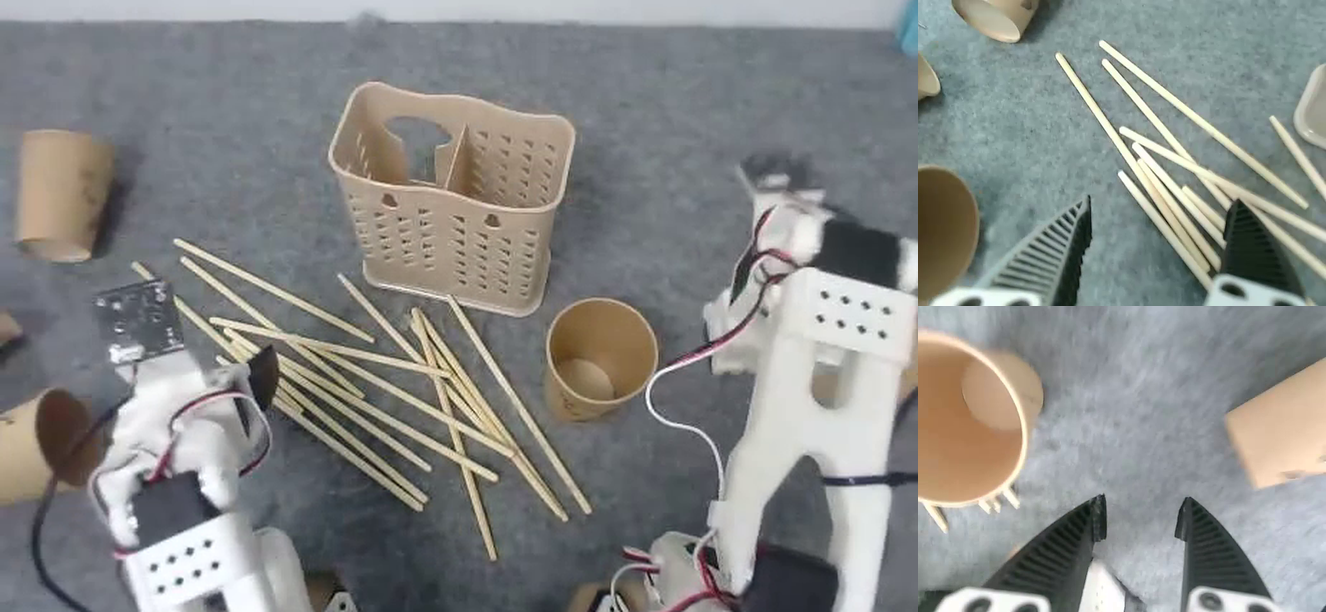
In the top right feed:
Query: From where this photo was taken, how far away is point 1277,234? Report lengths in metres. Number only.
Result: 0.171
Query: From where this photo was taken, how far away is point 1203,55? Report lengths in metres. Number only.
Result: 0.225
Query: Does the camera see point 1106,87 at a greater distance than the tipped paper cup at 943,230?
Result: yes
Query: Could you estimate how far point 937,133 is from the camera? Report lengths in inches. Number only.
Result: 8.3
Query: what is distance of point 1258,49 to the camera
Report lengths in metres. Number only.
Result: 0.224
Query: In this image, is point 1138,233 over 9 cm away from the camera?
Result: yes
